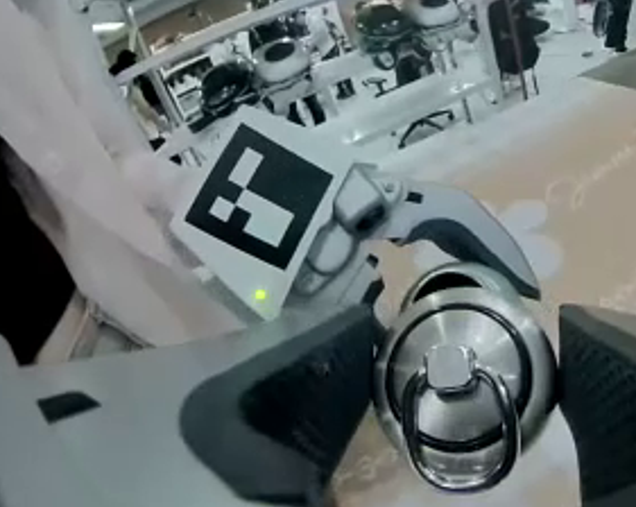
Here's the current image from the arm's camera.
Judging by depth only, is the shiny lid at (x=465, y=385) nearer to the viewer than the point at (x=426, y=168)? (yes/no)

Yes.

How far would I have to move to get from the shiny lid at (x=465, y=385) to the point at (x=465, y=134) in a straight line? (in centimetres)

62.1 cm.

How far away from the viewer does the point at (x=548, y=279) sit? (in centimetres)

30.4 cm.

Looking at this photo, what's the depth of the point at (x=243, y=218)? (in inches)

6.6 in.

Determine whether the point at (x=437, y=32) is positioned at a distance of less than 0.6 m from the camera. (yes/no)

No.

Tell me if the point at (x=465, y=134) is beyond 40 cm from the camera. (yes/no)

Yes.

